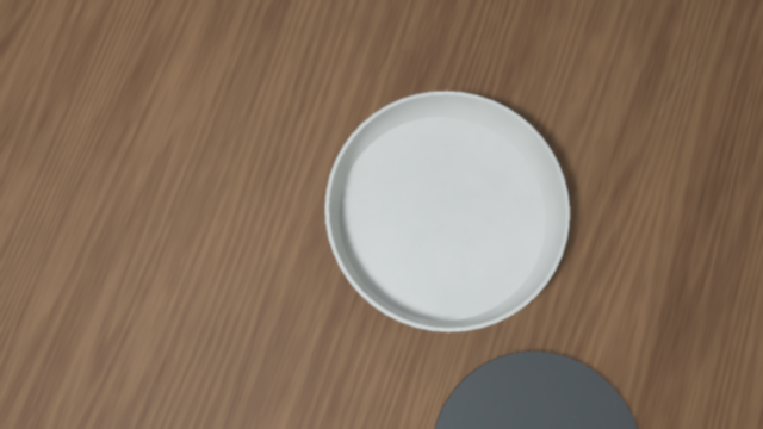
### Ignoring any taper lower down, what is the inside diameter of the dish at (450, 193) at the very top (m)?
0.11

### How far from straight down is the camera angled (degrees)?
10

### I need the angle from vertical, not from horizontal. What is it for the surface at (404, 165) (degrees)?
90

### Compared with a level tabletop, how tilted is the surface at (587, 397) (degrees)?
0

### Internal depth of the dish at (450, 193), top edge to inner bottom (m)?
0.02

